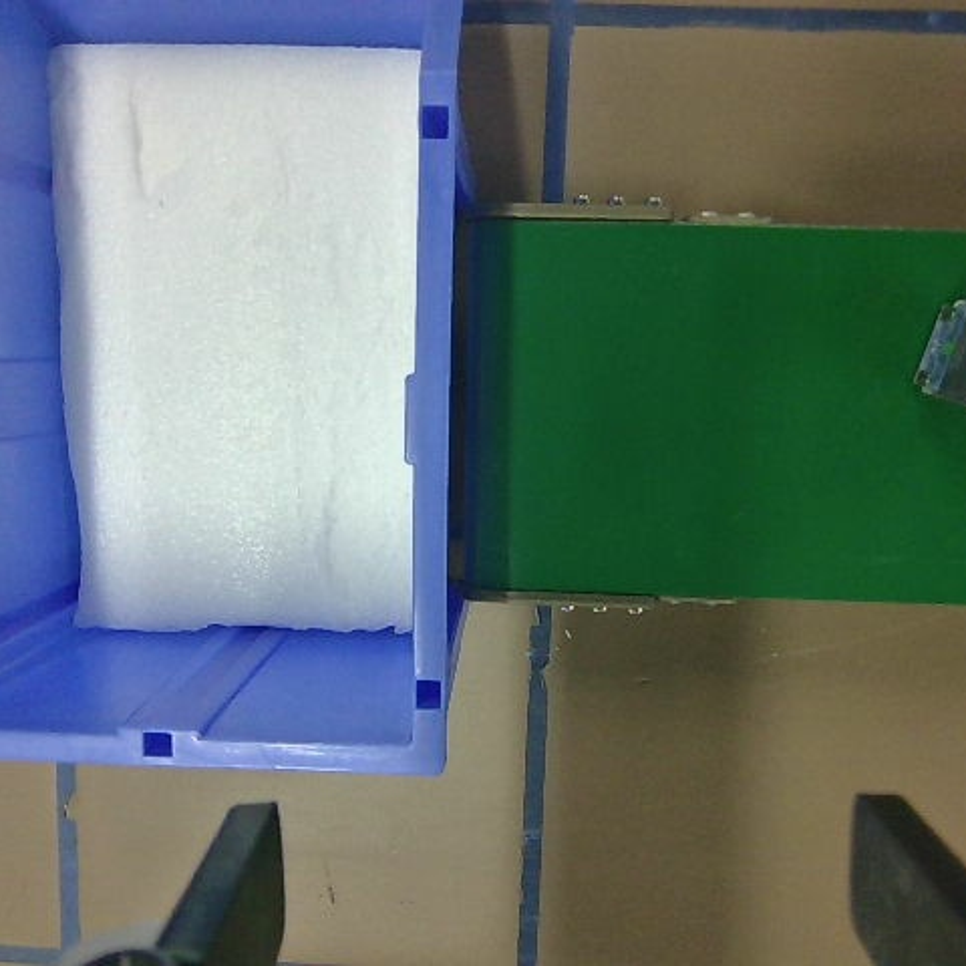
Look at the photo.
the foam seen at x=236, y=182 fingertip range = 32.7 cm
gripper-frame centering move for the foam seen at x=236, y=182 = left 12.0 cm, up 16.2 cm
